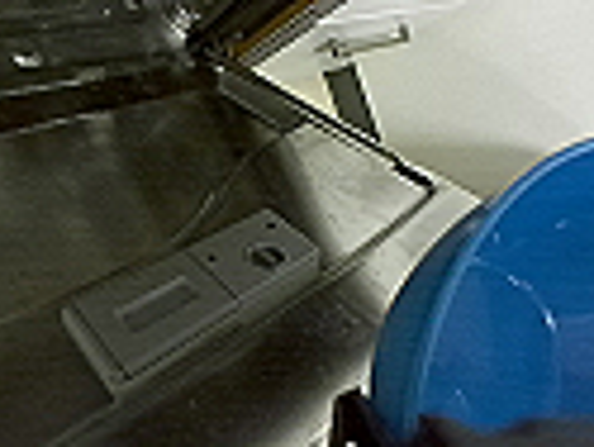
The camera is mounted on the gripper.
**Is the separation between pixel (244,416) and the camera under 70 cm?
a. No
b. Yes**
b

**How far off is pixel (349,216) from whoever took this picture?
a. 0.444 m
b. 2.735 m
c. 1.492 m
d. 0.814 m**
a

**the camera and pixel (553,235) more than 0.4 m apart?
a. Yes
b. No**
b

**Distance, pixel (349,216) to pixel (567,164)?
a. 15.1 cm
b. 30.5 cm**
b

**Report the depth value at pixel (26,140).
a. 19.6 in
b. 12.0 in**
a

